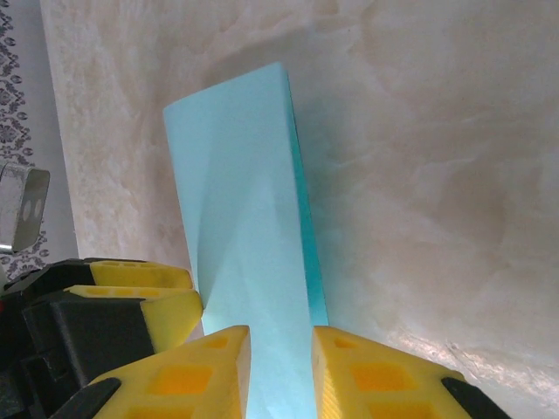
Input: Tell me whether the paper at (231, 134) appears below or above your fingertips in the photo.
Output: above
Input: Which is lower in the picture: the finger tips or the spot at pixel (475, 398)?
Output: the spot at pixel (475, 398)
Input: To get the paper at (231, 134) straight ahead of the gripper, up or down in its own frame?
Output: up
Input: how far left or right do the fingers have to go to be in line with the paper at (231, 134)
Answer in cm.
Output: left 2.2
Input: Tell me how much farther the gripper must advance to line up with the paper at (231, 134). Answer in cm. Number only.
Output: 8.6
